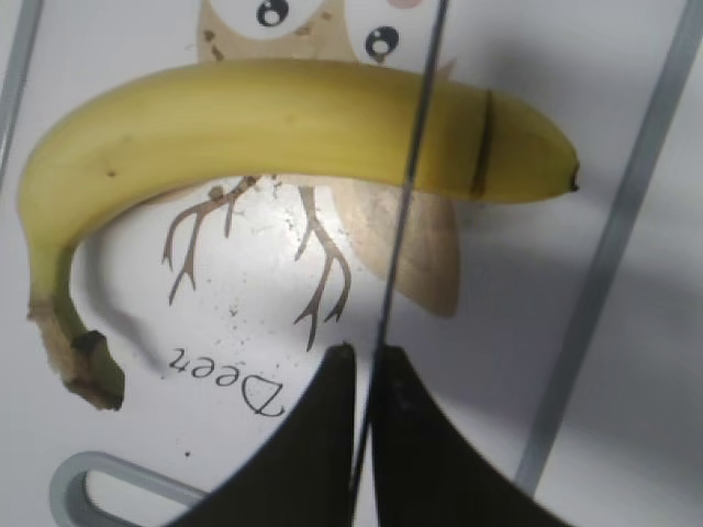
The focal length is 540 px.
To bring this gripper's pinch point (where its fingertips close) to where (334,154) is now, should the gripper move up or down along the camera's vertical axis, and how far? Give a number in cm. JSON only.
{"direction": "up", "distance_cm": 5.9}

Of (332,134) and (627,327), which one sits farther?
(627,327)

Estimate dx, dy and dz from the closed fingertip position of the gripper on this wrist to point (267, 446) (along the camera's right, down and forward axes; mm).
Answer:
(-15, -3, -39)

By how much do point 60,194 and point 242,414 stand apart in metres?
0.096

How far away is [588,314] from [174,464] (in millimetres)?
158

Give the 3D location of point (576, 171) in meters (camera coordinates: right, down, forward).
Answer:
(0.063, -0.021, 0.154)

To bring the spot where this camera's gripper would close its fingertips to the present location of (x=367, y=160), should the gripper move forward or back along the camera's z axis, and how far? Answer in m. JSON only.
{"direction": "forward", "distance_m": 0.031}

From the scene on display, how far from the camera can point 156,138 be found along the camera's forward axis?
0.157m

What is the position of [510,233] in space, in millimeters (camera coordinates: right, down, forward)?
(51, -4, 177)

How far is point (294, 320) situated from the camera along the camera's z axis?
7.47 inches

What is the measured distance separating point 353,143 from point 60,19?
0.122 m

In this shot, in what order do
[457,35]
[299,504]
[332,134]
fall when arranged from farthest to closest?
[457,35]
[332,134]
[299,504]

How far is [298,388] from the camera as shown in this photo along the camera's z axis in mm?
192

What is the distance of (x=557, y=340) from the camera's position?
18.0cm

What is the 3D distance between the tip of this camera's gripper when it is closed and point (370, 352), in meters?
0.068

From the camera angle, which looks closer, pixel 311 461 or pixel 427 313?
pixel 311 461

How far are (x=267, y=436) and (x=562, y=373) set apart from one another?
106 mm

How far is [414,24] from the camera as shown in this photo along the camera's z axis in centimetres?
17.4

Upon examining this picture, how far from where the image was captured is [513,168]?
149 mm

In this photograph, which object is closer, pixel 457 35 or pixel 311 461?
pixel 311 461

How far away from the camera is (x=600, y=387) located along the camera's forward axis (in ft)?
0.605

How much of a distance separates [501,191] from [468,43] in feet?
0.175

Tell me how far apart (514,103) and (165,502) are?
189mm

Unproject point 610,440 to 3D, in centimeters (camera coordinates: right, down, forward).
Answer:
(8.7, 6.6, 18.6)

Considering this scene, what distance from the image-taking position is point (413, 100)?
0.147 meters

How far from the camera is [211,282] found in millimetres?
192

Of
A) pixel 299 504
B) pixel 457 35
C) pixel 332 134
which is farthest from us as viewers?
pixel 457 35
